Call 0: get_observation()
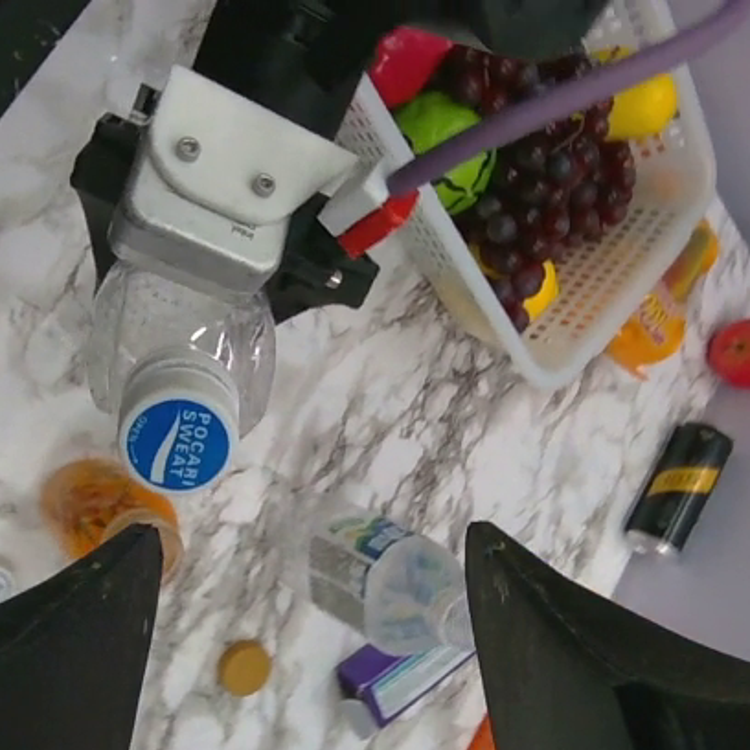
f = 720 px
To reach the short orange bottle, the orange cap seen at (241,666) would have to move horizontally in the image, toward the left.
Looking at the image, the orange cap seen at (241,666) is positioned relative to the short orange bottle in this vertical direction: down.
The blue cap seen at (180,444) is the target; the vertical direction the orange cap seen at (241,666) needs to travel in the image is up.
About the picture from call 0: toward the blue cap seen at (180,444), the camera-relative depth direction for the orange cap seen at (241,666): closer
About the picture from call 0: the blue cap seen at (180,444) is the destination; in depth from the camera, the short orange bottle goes closer
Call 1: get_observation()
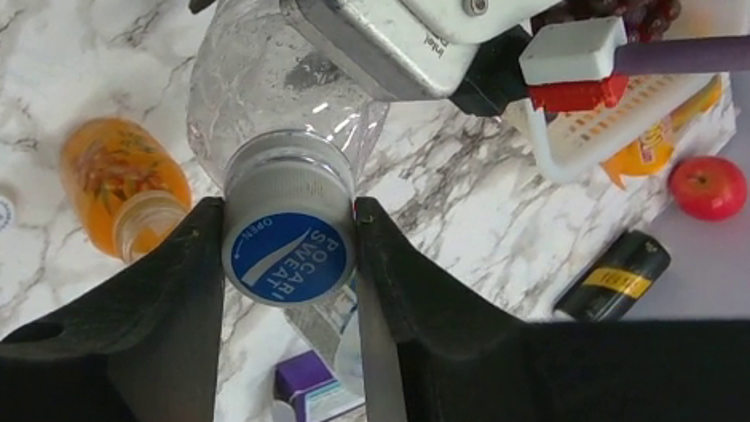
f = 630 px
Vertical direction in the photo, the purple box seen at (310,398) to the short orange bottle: up.
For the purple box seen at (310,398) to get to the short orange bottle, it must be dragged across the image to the left.
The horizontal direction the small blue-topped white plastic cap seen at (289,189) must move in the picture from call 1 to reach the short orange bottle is left.
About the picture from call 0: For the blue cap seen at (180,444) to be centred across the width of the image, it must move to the right.
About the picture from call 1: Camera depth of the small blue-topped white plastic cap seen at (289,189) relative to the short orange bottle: closer.
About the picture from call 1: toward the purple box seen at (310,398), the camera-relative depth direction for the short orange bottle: farther
